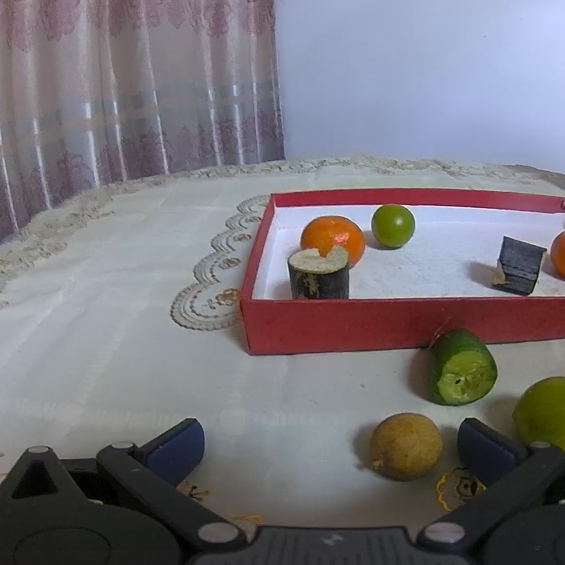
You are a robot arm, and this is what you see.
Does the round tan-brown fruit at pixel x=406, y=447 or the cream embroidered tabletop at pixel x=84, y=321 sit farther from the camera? the cream embroidered tabletop
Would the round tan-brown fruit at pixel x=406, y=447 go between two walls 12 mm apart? nope
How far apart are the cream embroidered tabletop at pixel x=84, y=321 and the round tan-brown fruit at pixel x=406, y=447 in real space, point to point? about 22.8 cm
